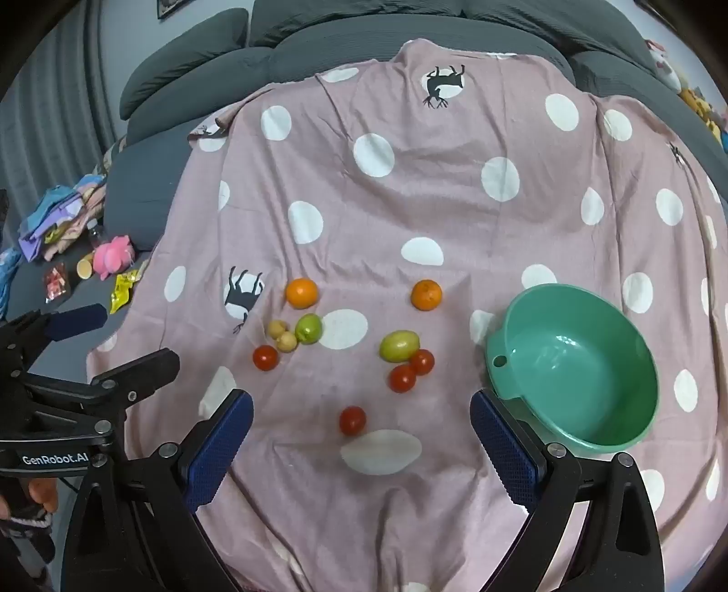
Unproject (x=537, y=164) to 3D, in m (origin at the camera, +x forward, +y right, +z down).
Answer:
(0.324, 0.268, -0.227)

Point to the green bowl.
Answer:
[637,410]

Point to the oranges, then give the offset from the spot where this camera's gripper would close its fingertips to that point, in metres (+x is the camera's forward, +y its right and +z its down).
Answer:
[301, 293], offset (0.244, -0.083, -0.063)

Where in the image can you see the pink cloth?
(410, 205)

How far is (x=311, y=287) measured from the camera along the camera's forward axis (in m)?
0.38

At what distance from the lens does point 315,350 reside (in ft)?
1.11

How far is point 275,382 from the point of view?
303 millimetres

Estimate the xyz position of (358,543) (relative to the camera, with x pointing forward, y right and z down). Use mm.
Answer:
(171, -3, 188)

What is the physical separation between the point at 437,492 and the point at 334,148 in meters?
0.46

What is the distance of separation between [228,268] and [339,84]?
0.35 m

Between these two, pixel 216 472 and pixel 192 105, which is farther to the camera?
pixel 192 105

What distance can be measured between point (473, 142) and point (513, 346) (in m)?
0.29

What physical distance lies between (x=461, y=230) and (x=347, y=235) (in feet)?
0.59

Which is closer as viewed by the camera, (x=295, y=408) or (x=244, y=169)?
(x=295, y=408)

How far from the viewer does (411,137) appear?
0.35 meters

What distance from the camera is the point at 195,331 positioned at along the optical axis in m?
0.36

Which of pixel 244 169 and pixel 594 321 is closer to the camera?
pixel 594 321

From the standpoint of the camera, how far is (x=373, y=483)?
19.9cm

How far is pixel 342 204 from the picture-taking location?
0.43 meters

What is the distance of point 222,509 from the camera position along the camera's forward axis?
175mm
